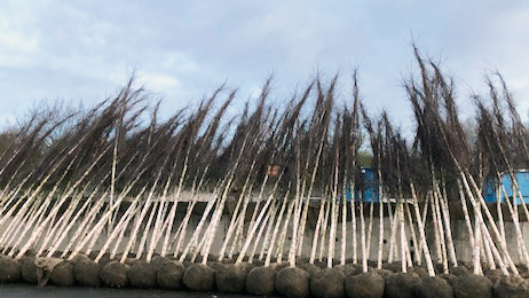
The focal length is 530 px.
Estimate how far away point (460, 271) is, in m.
8.250
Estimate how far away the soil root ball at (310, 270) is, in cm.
876.6
